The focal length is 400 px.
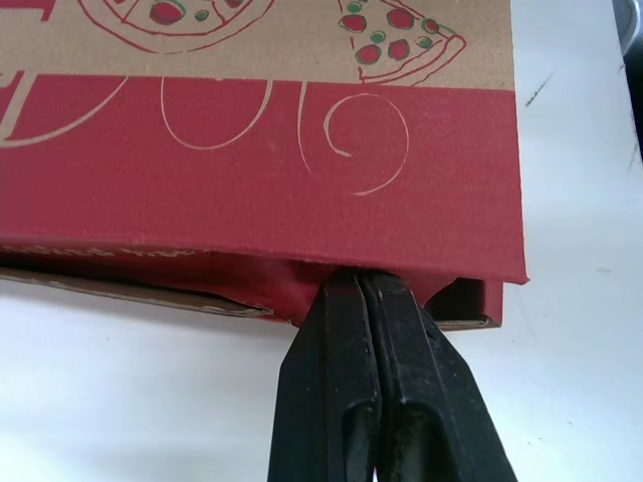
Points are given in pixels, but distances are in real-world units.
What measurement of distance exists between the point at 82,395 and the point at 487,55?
0.179 meters

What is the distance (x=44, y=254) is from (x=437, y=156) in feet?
0.359

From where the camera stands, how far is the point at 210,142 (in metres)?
0.098

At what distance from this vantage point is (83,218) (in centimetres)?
9.3

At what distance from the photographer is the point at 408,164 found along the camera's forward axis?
0.092 m

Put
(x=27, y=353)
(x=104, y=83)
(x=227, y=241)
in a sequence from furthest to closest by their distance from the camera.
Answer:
(x=27, y=353) > (x=104, y=83) > (x=227, y=241)

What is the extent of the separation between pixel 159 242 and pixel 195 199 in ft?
0.042

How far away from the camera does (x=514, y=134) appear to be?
0.093m

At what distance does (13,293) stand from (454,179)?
171 mm

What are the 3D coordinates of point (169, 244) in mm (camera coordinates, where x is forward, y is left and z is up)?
(88, 35, -1)

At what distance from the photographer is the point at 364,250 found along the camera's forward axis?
0.083 m

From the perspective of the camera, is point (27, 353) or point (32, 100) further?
point (27, 353)

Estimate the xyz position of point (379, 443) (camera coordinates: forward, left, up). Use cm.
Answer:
(6.1, -0.8, -3.1)

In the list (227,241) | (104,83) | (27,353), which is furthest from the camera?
(27,353)

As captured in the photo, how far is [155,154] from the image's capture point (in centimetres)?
9.8

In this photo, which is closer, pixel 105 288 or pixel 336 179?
pixel 336 179

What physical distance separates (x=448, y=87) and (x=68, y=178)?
0.324 feet

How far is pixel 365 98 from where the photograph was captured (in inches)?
3.93

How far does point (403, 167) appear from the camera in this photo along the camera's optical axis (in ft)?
0.299

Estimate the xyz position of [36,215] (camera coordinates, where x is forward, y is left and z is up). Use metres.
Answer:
(0.095, 0.071, 0.007)

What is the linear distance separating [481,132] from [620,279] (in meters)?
0.123

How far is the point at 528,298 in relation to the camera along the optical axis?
0.537 feet
